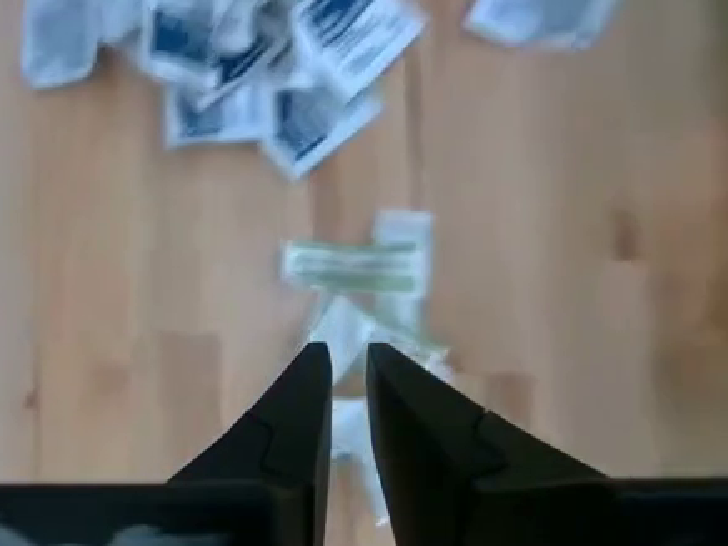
Checking: how far is pixel (408, 107) from my camera right now in m? Around 0.237 m
What's the depth of pixel (552, 358) in this frame in m? Around 0.227 m
Pixel (257, 190): more than 0.5 m from the lens or not? Yes or no? No
What is the Euclidean distance between pixel (683, 382) and pixel (562, 125) in m? Around 0.112 m
Let me know the depth of pixel (683, 382). Use m. Around 0.224 m
What's the distance to pixel (289, 152) from the camera position in m? Around 0.236 m
